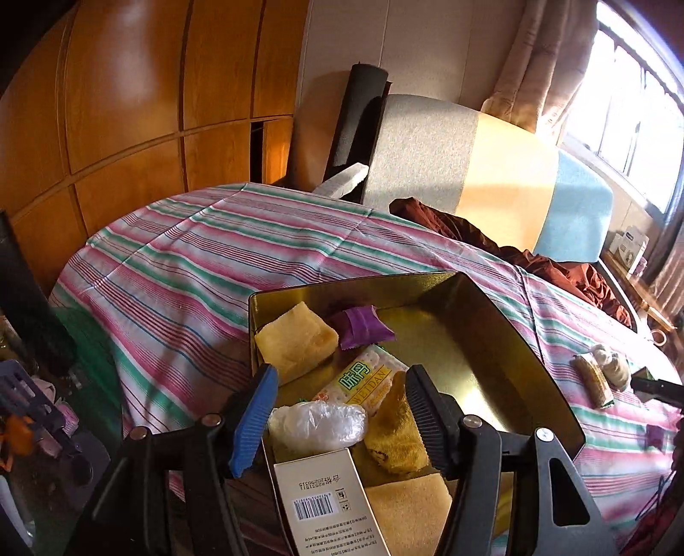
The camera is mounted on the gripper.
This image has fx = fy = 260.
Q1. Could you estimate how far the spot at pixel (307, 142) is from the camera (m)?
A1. 1.193 meters

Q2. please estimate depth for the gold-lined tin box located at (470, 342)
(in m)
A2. 0.296 meters

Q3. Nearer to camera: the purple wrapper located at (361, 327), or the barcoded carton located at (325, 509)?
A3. the barcoded carton

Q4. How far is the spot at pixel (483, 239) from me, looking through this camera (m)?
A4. 0.543 meters

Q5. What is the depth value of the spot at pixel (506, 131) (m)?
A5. 0.705 meters

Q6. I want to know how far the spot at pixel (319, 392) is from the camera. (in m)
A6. 0.212 meters

